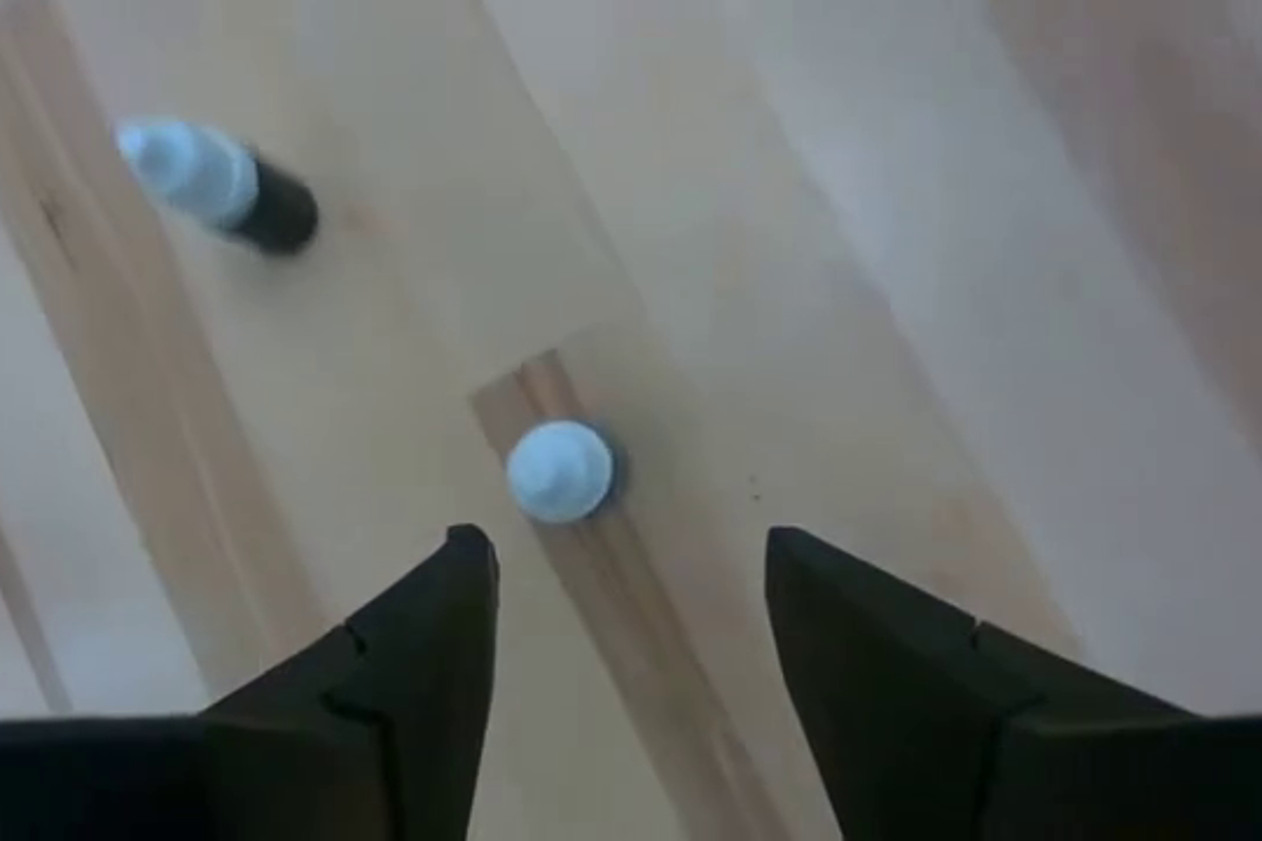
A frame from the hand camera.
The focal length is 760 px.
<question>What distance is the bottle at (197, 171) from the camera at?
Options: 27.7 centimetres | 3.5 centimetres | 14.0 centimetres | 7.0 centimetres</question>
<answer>14.0 centimetres</answer>
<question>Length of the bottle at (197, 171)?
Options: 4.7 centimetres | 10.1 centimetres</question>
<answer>4.7 centimetres</answer>
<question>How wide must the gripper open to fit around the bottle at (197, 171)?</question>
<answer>1.7 centimetres</answer>
